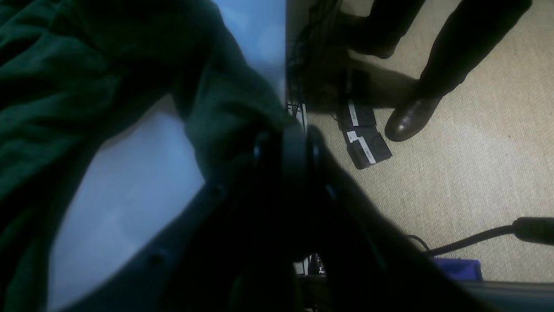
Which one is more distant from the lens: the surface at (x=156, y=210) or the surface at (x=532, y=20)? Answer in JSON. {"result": "surface at (x=532, y=20)"}
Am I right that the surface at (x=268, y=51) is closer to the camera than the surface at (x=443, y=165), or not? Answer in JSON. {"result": true}
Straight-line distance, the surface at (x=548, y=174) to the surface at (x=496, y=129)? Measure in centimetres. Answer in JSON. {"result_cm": 22.2}
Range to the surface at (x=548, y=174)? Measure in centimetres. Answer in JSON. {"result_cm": 96.9}
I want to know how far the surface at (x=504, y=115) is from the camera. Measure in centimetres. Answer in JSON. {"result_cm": 103.7}
